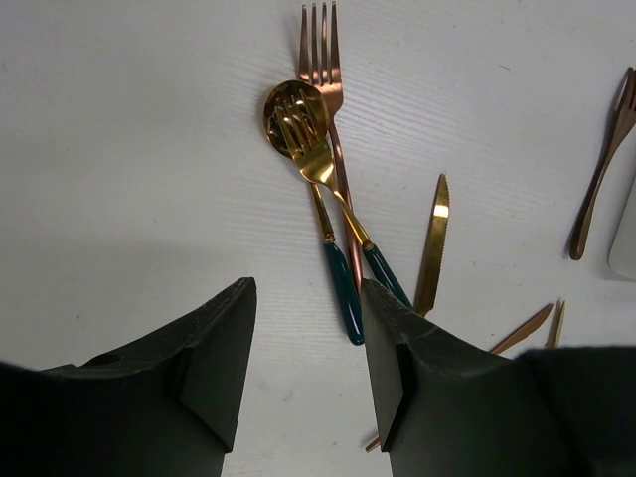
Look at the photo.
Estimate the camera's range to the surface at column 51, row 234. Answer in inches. 8.3 inches
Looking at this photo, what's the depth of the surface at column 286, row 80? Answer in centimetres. 21.7 centimetres
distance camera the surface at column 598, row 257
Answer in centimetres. 36.1 centimetres
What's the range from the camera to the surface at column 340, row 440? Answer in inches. 12.2 inches
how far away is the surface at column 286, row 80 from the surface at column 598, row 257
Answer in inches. 13.1 inches
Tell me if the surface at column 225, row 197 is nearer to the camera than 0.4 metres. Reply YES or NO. YES
